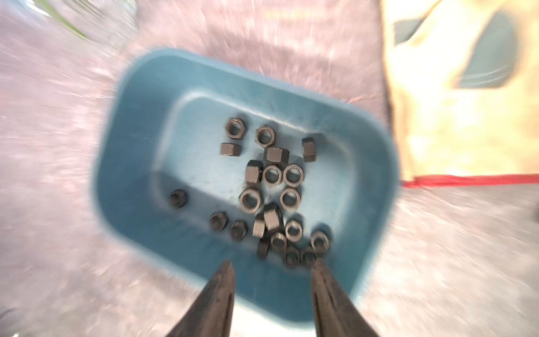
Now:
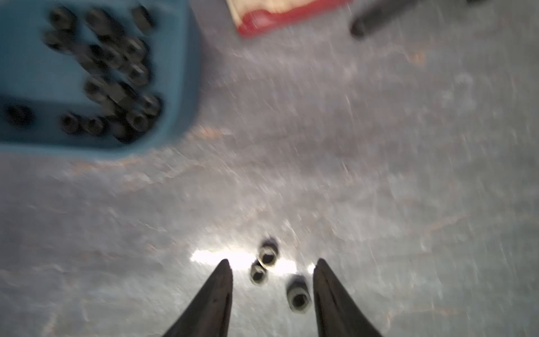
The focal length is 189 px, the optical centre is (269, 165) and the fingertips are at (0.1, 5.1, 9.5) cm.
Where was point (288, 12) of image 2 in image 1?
[471, 178]
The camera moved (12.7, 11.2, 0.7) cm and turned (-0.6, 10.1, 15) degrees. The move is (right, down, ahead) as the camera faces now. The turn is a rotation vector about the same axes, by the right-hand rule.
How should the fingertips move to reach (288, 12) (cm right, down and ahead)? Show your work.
Same point in image 1: (471, 178)
Lens distortion: small, but non-square pixels can throw off triangulation
Estimated depth ≈ 19.2 cm
Right of the camera ≈ 2.0 cm
Down from the camera ≈ -14.5 cm
From the fingertips = (right, down, depth) − fingertips = (2.0, -14.5, 19.2) − (0.1, 5.1, 9.5) = (1.9, -19.6, 9.7) cm
Between the fingers? no
